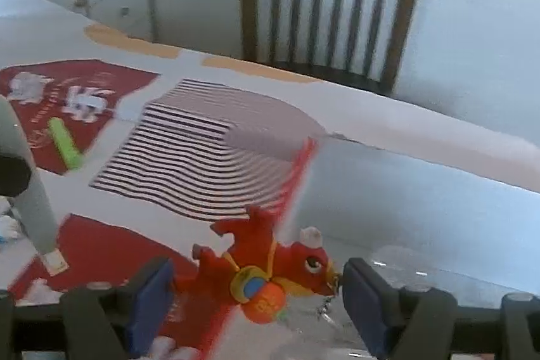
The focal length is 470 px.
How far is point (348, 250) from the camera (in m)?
0.411
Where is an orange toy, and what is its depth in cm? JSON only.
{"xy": [258, 272], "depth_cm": 13.5}
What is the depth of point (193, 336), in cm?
34.7
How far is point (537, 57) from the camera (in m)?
1.095
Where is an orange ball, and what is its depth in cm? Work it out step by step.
Position in the image: (269, 300)
Opposite edges: (249, 319), (283, 289)
Size in pixels = √((283 − 249)² + (319 − 289)²) = 45 px
Actual size ≈ 1.3 cm
Distance from the camera = focal length × actual size / size in pixels = 470 × 1.3 / 45 = 13.6 cm
